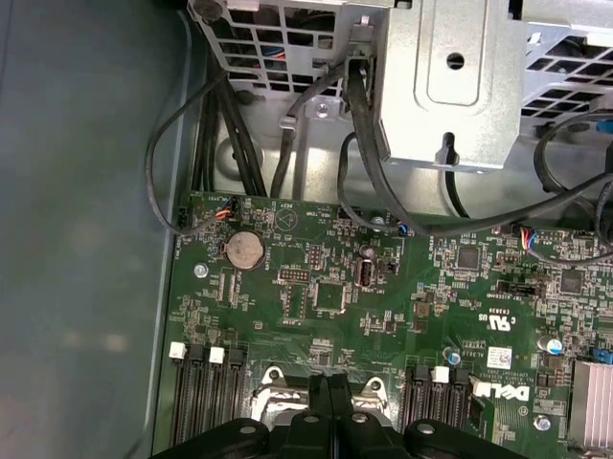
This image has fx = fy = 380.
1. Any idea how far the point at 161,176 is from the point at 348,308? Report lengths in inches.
4.7
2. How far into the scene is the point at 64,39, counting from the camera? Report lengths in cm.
11.3
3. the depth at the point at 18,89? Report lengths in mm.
98
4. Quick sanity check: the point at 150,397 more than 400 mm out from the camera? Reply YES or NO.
NO
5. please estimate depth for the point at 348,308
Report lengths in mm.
209
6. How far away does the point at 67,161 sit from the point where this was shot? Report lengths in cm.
12.0
